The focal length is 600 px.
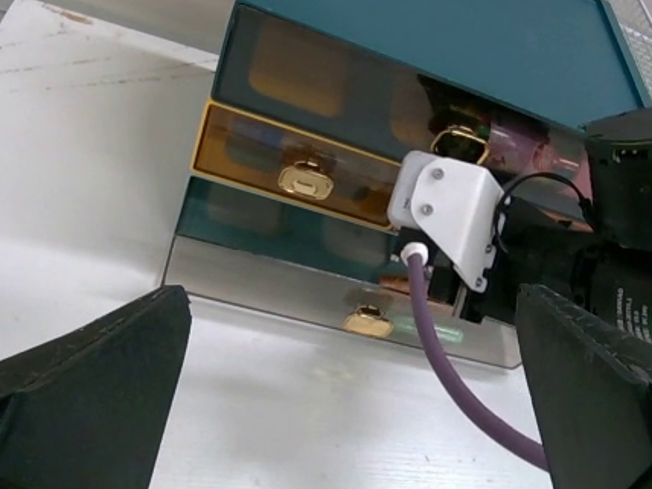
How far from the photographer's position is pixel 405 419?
1.588ft

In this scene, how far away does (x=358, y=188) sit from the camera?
0.443 meters

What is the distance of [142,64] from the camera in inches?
24.08

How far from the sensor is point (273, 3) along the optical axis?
34.2 cm

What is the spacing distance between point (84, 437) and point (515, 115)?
0.347 metres

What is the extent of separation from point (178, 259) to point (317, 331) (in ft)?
0.420

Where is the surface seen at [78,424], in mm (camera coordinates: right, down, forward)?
(-39, 29, 98)

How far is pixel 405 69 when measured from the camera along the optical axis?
360 millimetres

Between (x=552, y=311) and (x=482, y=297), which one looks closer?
(x=552, y=311)

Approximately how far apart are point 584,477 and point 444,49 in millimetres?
333

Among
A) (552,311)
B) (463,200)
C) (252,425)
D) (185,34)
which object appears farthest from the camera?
(185,34)

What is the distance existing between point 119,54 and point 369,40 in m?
0.350

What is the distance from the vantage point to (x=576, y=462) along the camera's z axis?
0.103 metres

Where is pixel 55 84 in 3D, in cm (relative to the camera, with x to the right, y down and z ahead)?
(-24.6, -14.6, 55.8)

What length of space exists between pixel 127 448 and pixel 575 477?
8.3 centimetres

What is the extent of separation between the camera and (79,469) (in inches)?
3.90

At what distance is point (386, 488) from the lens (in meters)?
0.446

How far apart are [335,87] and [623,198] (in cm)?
18.6

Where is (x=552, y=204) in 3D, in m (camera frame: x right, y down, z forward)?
(0.173, -0.030, 0.443)

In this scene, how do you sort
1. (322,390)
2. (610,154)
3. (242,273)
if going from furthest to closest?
(242,273) → (322,390) → (610,154)

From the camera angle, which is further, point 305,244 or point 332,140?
point 305,244

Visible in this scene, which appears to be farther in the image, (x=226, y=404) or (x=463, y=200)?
(x=226, y=404)

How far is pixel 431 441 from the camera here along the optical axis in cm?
48.1
